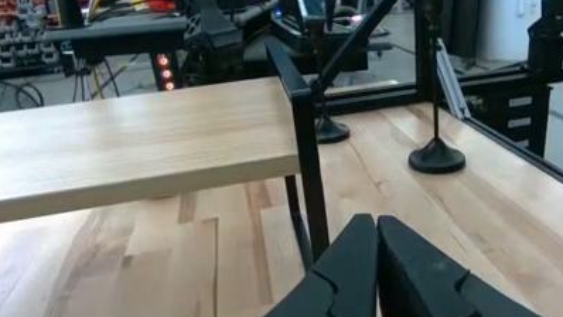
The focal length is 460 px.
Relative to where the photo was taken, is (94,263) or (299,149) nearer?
(299,149)

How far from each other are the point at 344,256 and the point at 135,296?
33.3cm

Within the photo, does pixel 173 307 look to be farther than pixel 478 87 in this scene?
No

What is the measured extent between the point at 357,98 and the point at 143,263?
1.351ft

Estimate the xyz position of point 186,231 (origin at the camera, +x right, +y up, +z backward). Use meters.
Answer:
(-0.089, -0.069, -0.448)

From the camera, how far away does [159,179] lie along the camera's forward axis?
8.86 inches

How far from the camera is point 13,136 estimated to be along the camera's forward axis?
1.044 feet

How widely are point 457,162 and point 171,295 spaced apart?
0.318m

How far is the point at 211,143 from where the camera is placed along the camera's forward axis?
0.256m

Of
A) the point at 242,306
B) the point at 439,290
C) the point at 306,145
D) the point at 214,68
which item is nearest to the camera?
the point at 439,290

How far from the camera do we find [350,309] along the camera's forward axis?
63 millimetres

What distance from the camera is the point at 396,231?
0.094 m

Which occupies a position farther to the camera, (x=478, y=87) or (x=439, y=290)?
(x=478, y=87)

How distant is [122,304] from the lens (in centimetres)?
36.9

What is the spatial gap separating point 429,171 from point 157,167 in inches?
13.21

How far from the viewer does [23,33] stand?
10.596 feet

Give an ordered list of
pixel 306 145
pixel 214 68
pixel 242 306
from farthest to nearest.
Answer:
pixel 214 68 > pixel 242 306 > pixel 306 145

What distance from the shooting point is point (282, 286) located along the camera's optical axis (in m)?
0.358

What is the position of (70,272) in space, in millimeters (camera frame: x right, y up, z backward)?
(-180, -98, -418)

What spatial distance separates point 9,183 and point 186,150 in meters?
0.087

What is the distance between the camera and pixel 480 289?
67mm

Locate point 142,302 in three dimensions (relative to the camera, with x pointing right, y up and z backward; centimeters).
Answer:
(-10.6, -11.1, -36.9)

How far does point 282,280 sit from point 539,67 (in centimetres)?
68.7
